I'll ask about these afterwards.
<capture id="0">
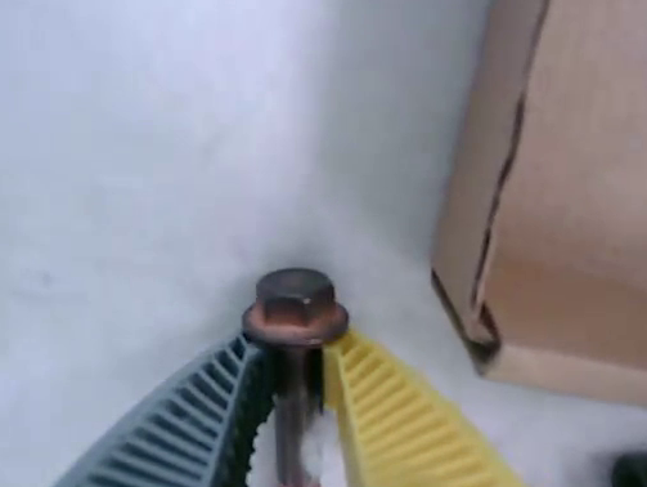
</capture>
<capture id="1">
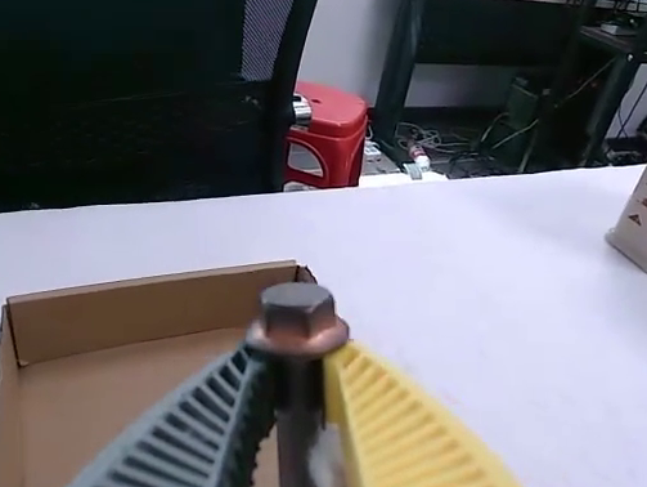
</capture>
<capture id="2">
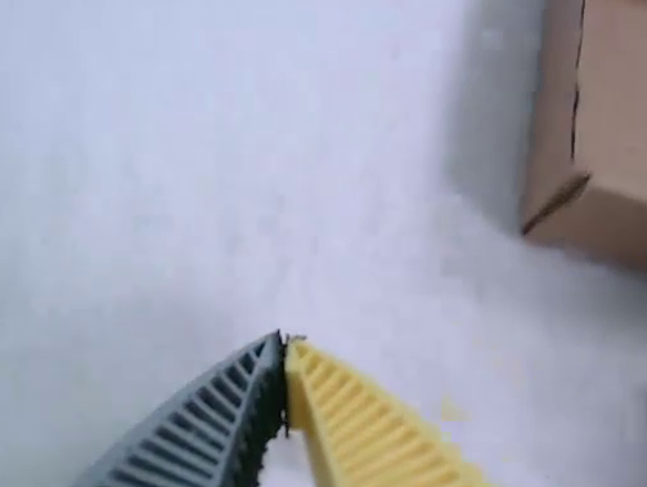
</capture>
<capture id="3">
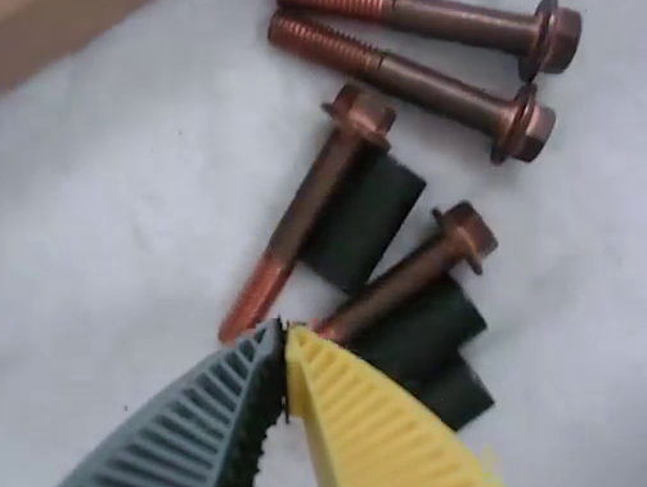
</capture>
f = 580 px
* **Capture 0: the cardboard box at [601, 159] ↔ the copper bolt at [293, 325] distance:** 2.9 inches
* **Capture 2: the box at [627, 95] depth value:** 8.8 inches
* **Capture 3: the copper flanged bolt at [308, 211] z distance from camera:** 6.1 inches
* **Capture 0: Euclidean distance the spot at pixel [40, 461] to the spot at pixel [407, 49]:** 4.8 inches
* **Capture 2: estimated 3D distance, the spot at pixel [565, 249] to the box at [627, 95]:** 2.9 inches
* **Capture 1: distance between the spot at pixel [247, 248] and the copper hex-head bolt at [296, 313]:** 12.3 inches
